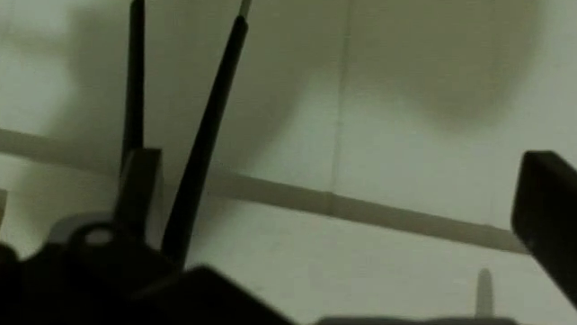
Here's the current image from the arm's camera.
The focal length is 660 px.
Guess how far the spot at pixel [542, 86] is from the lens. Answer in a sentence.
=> The image puts the spot at pixel [542, 86] at a depth of 0.38 m.
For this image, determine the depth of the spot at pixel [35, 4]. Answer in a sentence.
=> Along the camera's viewing axis, the spot at pixel [35, 4] is 0.31 m out.
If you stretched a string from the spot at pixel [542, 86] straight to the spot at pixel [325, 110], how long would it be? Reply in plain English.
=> Straight-line distance, the spot at pixel [542, 86] to the spot at pixel [325, 110]: 0.13 m.
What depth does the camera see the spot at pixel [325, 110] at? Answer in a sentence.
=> The spot at pixel [325, 110] has a depth from the camera of 0.34 m.
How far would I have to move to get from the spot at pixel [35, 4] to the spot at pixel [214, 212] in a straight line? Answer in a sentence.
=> The actual distance between the spot at pixel [35, 4] and the spot at pixel [214, 212] is close to 0.13 m.
